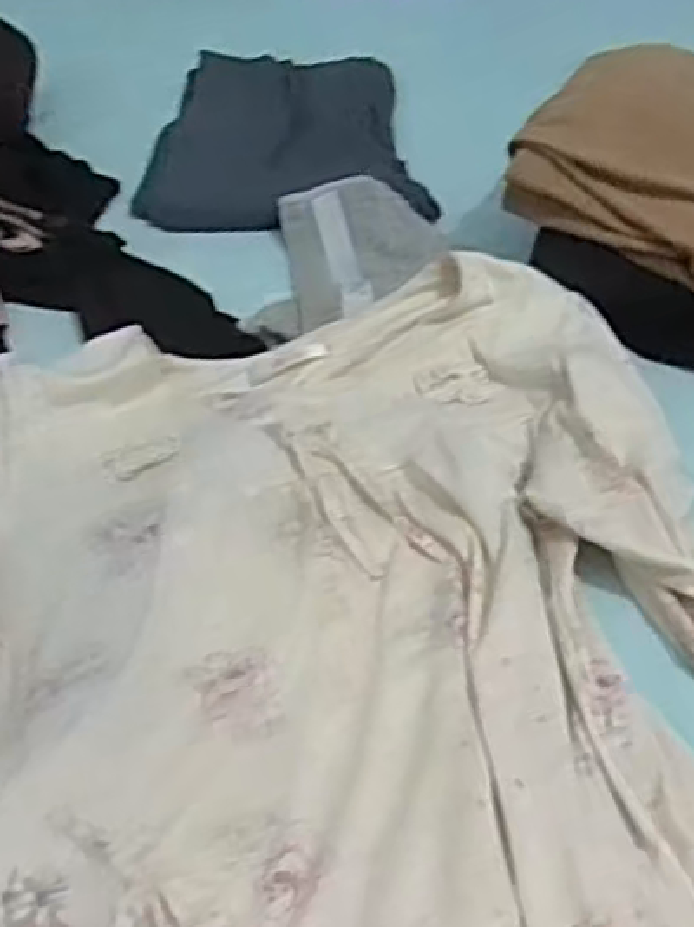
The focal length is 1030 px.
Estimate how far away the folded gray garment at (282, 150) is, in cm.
93.7
